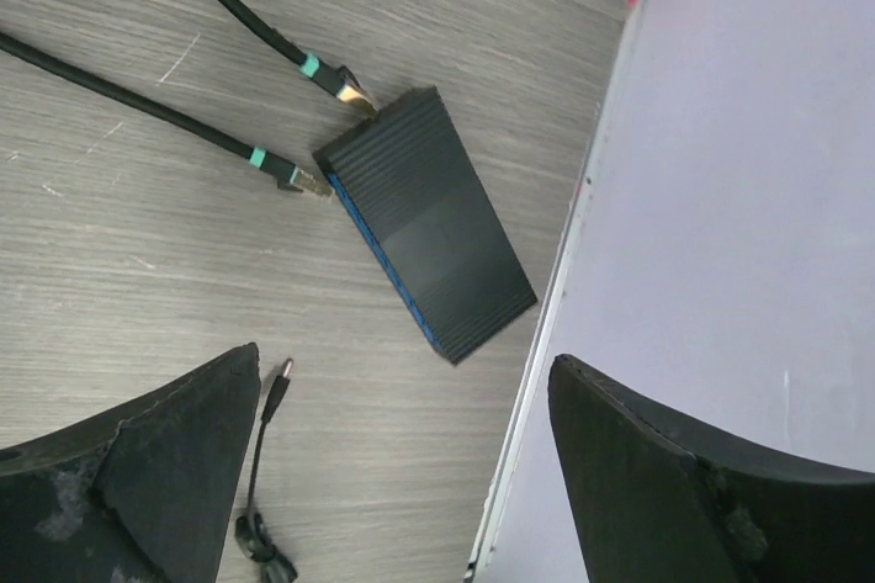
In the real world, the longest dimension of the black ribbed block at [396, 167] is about 14cm.
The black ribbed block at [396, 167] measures 7cm across.
